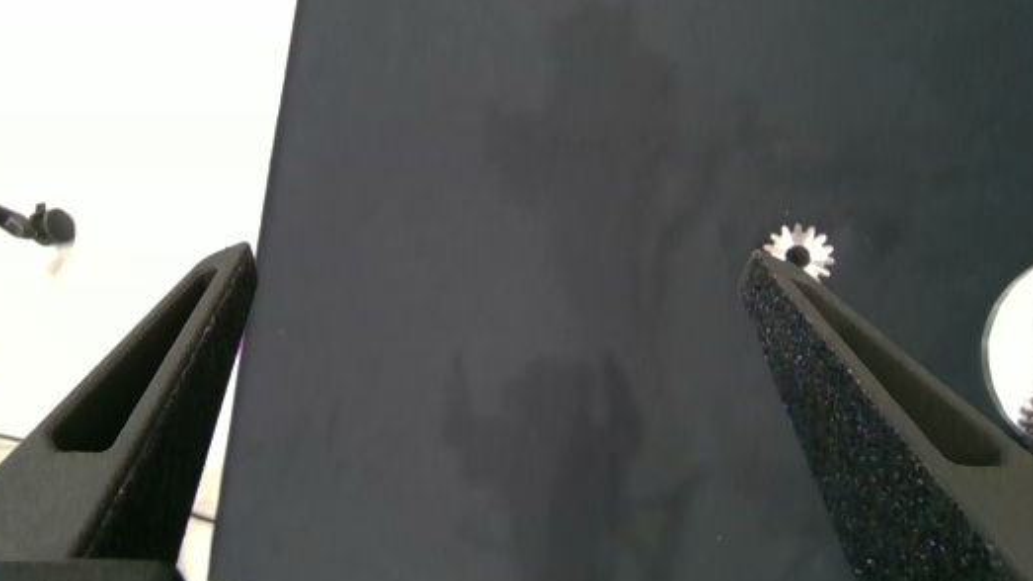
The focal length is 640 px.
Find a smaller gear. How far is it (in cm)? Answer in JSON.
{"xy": [798, 246], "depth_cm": 40.5}
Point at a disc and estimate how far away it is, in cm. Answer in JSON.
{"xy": [1032, 325], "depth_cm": 39.3}
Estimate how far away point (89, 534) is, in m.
0.068
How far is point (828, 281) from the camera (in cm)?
42.1
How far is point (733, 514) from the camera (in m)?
0.421
